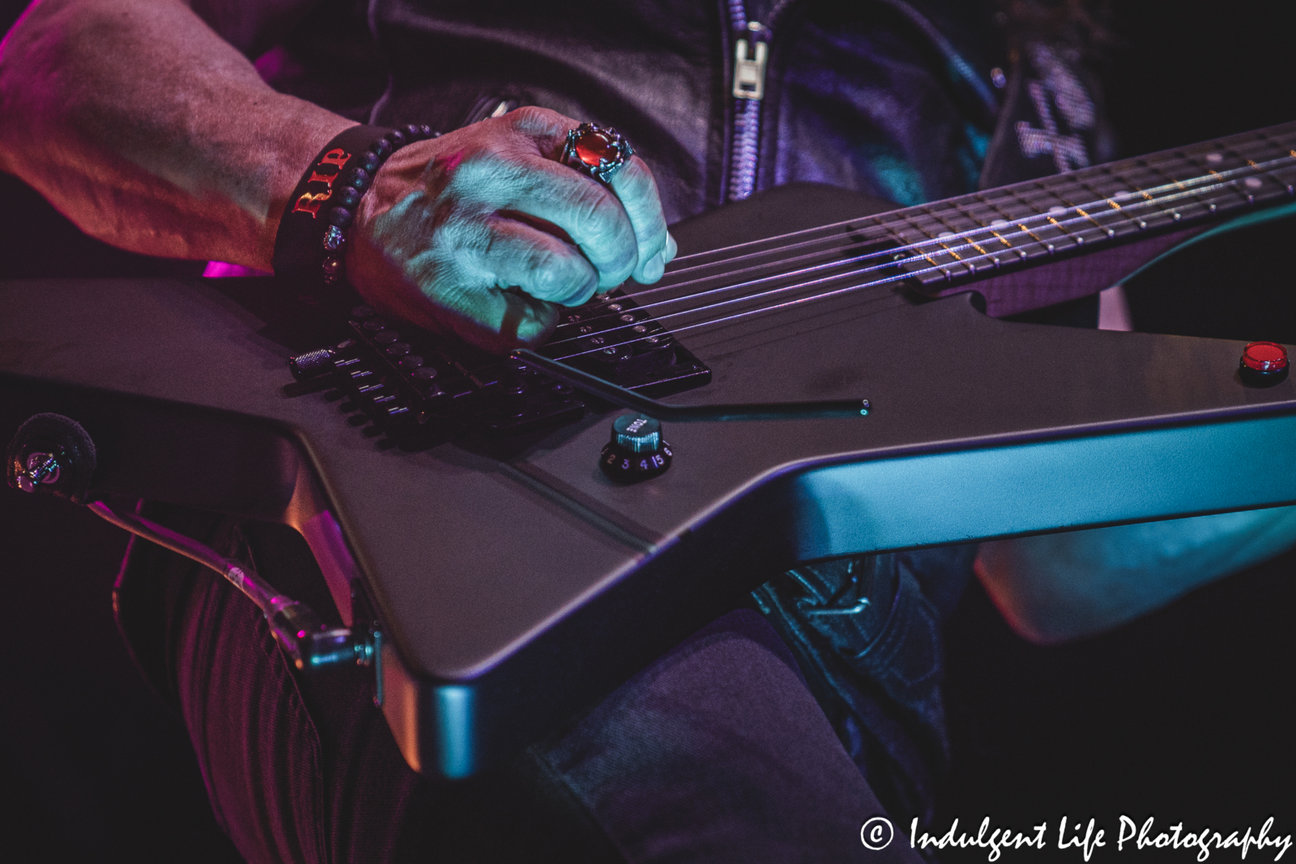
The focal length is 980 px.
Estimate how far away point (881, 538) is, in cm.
29.9
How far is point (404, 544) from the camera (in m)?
0.255
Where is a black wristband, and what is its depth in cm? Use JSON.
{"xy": [332, 205], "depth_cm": 35.1}
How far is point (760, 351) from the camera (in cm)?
34.1
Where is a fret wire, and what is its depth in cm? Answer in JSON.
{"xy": [1097, 203], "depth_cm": 41.7}
